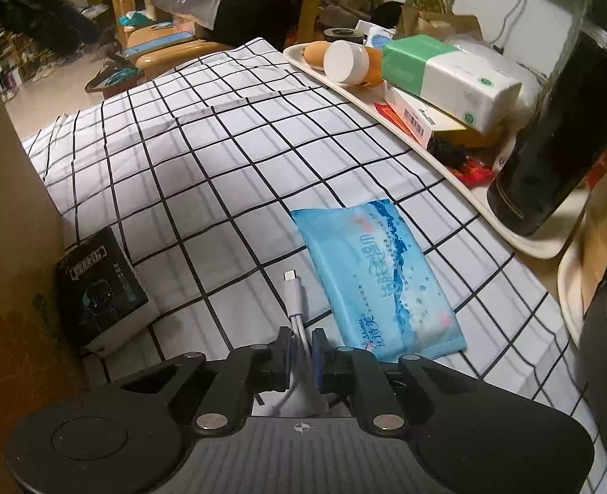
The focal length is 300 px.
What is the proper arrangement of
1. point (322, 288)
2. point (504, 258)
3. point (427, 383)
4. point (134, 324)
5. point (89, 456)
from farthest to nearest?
point (504, 258) > point (322, 288) > point (134, 324) > point (427, 383) > point (89, 456)

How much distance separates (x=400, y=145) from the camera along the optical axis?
273mm

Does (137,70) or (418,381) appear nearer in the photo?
(418,381)

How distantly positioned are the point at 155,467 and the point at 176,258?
0.548ft

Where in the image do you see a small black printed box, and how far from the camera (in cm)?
[101, 290], 14.5 cm

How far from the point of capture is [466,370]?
15.7cm

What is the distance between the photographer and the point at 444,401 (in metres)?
0.059

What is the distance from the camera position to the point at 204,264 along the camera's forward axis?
0.189m

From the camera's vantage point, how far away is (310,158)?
251 millimetres

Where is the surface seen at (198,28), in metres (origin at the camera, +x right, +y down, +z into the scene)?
(-0.219, -0.470, 0.491)

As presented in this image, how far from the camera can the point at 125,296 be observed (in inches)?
5.77

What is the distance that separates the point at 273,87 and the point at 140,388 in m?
0.346

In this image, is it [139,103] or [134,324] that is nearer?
[134,324]

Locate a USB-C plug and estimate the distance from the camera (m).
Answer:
(294,302), 0.171 m

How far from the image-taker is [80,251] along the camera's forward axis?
156 millimetres

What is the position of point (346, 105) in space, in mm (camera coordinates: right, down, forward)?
(47, -155, 305)

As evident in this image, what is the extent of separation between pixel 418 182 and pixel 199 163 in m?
0.189

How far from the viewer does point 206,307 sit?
0.173 m

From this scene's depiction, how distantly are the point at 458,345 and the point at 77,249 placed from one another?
0.252 m
